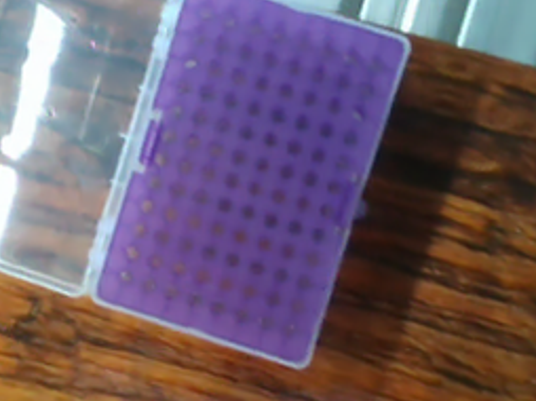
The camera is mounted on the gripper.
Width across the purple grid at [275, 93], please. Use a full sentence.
To grasp the purple grid at [275, 93], the gripper must open about 3.1 inches.
